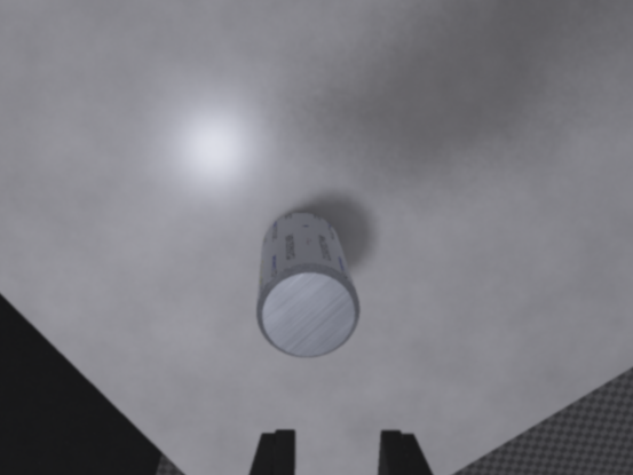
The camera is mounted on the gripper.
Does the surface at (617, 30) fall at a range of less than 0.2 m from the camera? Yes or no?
no
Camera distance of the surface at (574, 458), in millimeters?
around 1545 mm
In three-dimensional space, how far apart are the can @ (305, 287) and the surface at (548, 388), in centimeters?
around 32.0 cm
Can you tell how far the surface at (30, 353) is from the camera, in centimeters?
around 82.4 cm
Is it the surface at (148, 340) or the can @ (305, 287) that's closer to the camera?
the can @ (305, 287)
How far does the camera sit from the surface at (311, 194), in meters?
around 0.426 m
